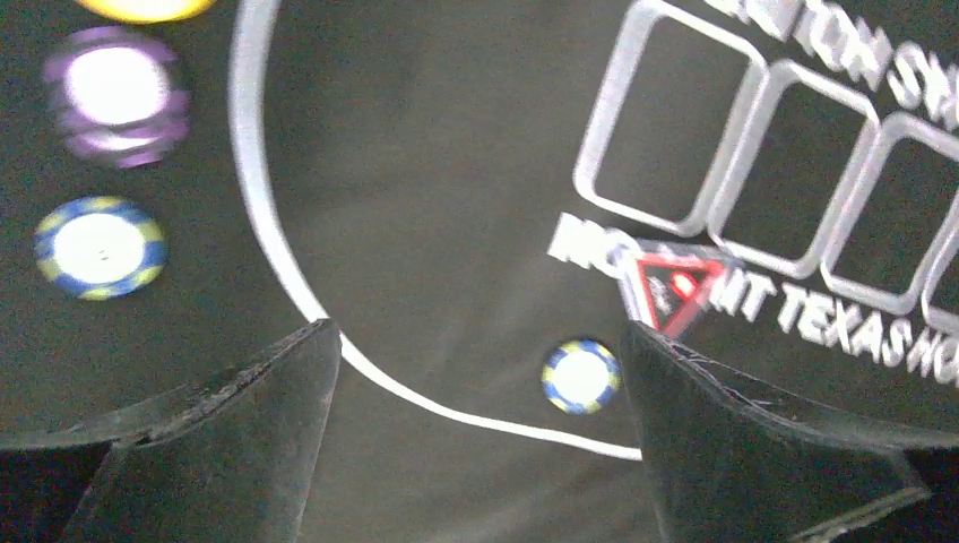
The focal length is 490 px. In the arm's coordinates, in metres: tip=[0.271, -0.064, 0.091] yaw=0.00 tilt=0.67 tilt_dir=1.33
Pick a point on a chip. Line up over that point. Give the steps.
Chip: pixel (97, 240)
Where the gripper would land: (444, 269)
Gap right in the image ≈ -0.140 m
Gap up in the image ≈ 0.020 m
Image right, in the arm's axes = (cos(yaw), sin(yaw)) = (cos(0.00), sin(0.00)) = (1.000, 0.000)
Image up, in the arm's axes = (-sin(yaw), cos(yaw)) = (0.000, 1.000)
Move = gap right · image right + gap up · image up = -0.140 · (1.000, 0.000) + 0.020 · (0.000, 1.000) = (-0.140, 0.020) m
New position = tip + move = (0.271, -0.064) + (-0.140, 0.020) = (0.131, -0.044) m
Distance to move = √((-0.140)² + 0.020²) = 0.141 m
Lined up before the move (within 0.02 m)? 0.141 ≥ 0.02, so no
